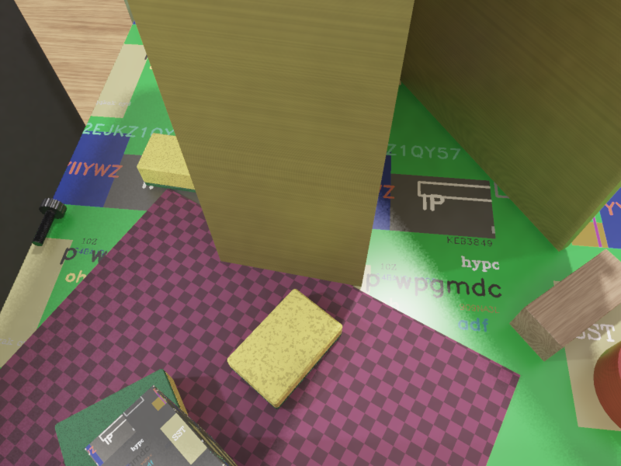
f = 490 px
Which is farther away in this picture, the bolt at (50, 214) or the block at (570, 305)? -> the bolt
how far away is the sponge at (285, 348) from the camera in this shot -> 49.3 centimetres
I want to know how far the point at (156, 39) is from the camera. -> 31.2 centimetres
